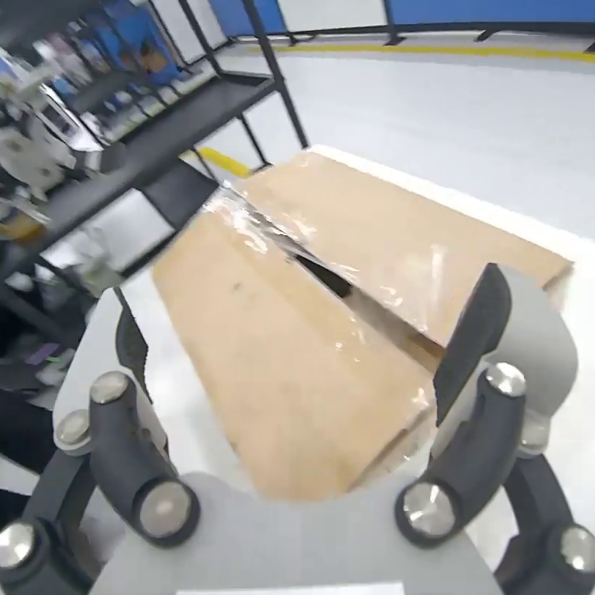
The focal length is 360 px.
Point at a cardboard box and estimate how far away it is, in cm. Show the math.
Pixel: (316, 289)
Edges: (225, 430), (419, 196)
Apparent size = sqrt((419 - 225)**2 + (430 - 196)**2) = 304 px
Real size ~ 23.3 cm
Depth = focal length * real size / apparent size = 360 * 23.3 / 304 = 27.6 cm
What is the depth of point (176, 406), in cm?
44.7
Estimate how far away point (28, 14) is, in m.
0.526
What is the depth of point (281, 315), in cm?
26.6
